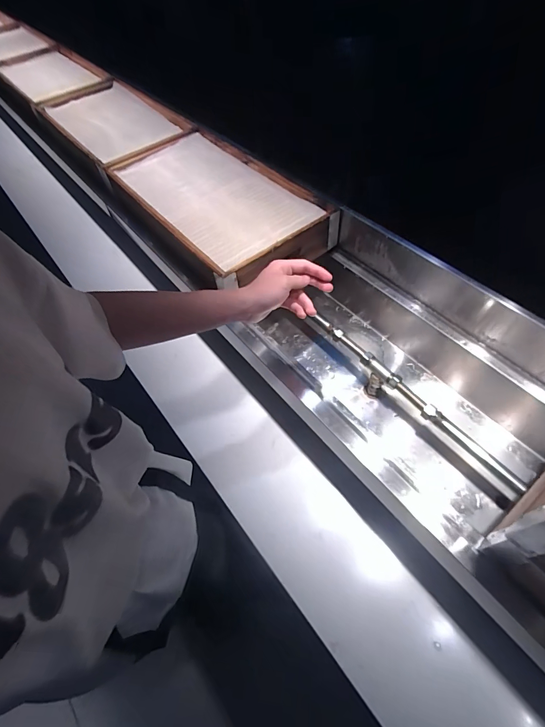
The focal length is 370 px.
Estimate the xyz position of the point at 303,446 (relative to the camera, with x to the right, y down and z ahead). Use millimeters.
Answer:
(59, 159, 704)

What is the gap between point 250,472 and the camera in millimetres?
704

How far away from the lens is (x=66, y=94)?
118.9 cm

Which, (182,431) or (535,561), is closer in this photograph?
(535,561)

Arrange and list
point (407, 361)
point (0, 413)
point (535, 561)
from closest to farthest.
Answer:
point (0, 413) → point (535, 561) → point (407, 361)

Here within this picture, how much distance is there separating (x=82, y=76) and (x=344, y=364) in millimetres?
1502

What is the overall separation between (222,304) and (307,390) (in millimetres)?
221

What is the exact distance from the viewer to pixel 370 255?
798 millimetres

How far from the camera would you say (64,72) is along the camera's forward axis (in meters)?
1.443

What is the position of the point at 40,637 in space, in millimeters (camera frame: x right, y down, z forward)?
(-168, 198, 266)

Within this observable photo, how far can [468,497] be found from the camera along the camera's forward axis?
2.167 ft

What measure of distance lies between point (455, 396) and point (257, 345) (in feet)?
1.427

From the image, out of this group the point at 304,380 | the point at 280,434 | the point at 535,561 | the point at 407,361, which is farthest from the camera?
the point at 407,361

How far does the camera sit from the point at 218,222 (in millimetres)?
843

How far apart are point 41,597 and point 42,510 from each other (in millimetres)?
64

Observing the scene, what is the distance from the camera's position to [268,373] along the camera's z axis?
0.680 meters

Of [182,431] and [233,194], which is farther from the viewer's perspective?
[233,194]

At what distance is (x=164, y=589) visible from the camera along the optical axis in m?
0.494

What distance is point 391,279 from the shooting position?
0.790 metres

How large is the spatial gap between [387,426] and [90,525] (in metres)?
0.580

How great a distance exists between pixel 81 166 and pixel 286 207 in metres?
0.644

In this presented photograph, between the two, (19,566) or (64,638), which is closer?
(19,566)

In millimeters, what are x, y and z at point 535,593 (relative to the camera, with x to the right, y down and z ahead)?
(305, 267, 427)
